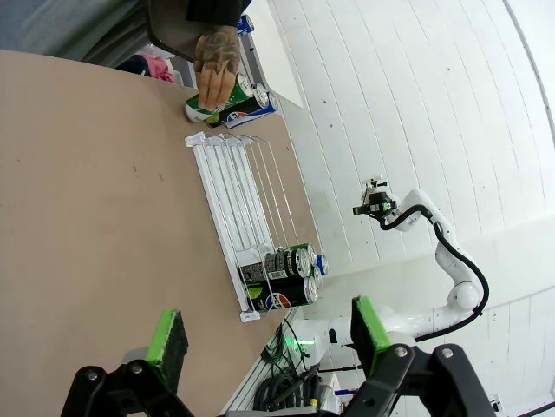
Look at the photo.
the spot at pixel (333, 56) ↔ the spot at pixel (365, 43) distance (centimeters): 18
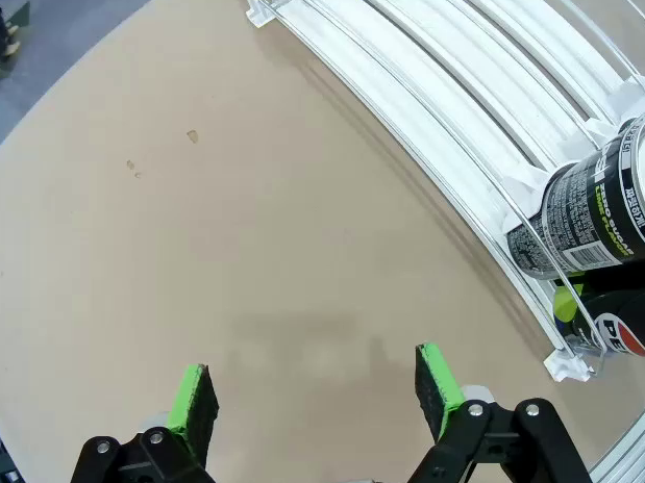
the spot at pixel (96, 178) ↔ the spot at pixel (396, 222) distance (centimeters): 24
